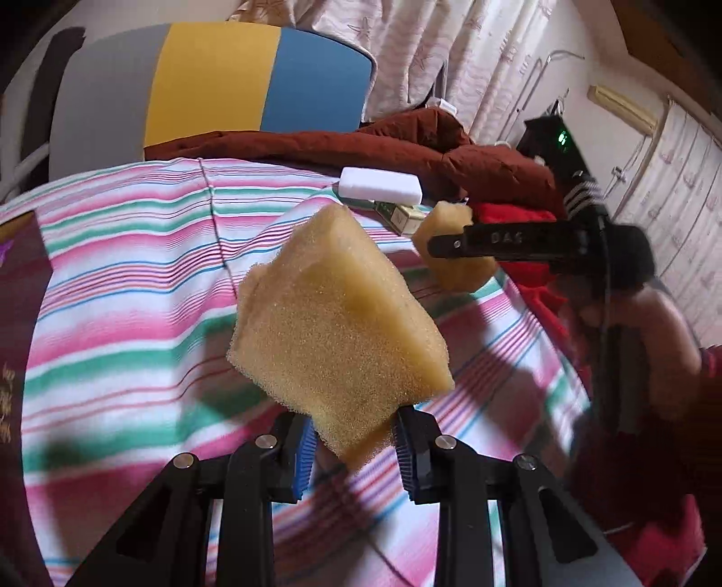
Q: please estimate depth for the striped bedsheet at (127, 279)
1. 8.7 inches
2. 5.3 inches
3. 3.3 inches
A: 2
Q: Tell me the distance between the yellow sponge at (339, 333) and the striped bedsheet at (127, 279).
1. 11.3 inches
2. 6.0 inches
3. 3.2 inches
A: 2
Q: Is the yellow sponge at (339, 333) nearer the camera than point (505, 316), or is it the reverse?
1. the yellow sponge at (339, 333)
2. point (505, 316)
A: 1
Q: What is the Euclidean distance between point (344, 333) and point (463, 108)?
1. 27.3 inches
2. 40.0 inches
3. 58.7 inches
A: 3
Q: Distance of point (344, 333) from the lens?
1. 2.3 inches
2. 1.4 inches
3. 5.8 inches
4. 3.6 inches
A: 4
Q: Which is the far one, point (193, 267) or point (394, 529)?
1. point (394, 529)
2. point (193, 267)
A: 2
